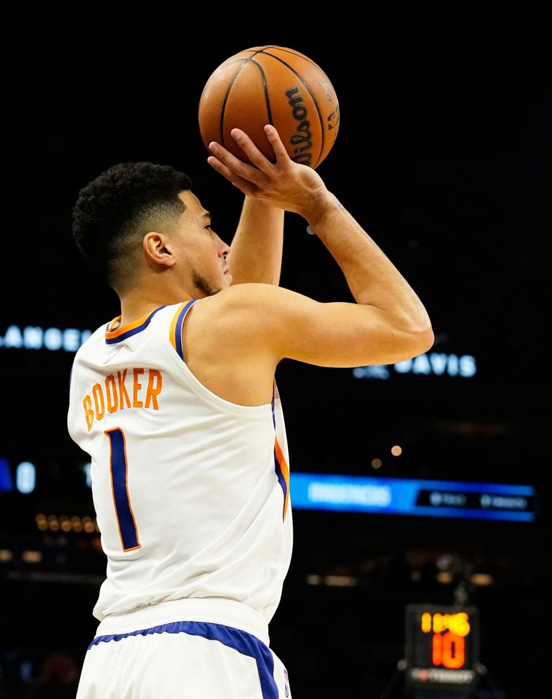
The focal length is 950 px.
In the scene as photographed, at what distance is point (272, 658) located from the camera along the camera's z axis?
197 centimetres

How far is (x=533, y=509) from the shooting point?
14.1 meters

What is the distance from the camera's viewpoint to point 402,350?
83.7 inches

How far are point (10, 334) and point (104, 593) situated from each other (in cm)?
1078

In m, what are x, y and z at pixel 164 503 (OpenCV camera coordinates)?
(-0.24, 0.33, 2.00)

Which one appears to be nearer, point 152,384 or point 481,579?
point 152,384

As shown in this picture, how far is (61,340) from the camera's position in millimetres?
12445

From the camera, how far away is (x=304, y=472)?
46.2 ft

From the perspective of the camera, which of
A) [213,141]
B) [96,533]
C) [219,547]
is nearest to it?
[219,547]

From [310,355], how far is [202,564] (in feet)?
1.64

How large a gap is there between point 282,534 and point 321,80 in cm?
122

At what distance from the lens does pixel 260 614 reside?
200 centimetres

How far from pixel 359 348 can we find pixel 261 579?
1.77ft

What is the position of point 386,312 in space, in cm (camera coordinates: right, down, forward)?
(25, -8, 212)

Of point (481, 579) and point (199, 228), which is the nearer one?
point (199, 228)

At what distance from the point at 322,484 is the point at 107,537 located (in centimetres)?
1198

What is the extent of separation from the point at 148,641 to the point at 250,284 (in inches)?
30.6

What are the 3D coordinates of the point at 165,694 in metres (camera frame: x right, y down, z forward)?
(-0.21, 0.67, 1.83)

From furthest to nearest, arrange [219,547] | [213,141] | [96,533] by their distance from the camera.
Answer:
[96,533] → [213,141] → [219,547]

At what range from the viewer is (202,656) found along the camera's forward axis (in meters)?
1.88

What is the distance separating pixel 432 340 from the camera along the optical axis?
2189 mm

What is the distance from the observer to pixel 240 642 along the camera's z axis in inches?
75.4

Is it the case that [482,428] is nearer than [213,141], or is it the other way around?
[213,141]
